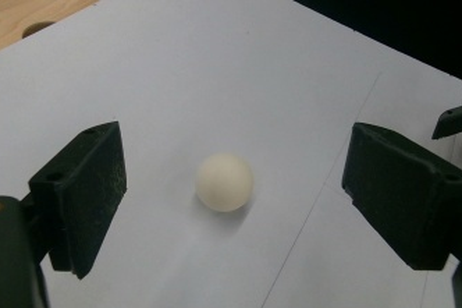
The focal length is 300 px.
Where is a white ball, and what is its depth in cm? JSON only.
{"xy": [224, 181], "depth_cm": 19.0}
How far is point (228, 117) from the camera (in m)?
0.27
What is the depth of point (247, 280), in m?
0.19
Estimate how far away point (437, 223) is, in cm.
7.3
